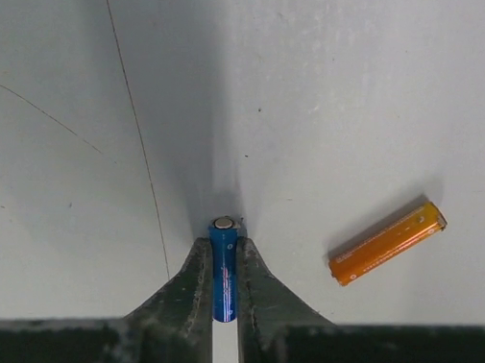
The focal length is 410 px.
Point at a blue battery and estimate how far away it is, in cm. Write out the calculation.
Pixel: (223, 229)
Edge pixels: (223, 217), (223, 322)
Size in the image = 322 − 217 = 105 px
Physical size ≈ 3.5 cm
Distance from the camera = focal length × physical size / size in the image = 410 × 3.5 / 105 = 13.7 cm
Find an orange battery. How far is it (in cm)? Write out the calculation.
Pixel: (421, 223)
Edge pixels: (332, 274), (440, 213)
Size in the image = √((440 − 332)² + (274 − 213)²) = 124 px
Physical size ≈ 4.3 cm
Distance from the camera = focal length × physical size / size in the image = 410 × 4.3 / 124 = 14.2 cm
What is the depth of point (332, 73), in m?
0.122
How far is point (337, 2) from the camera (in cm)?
11.3
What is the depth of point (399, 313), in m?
0.174
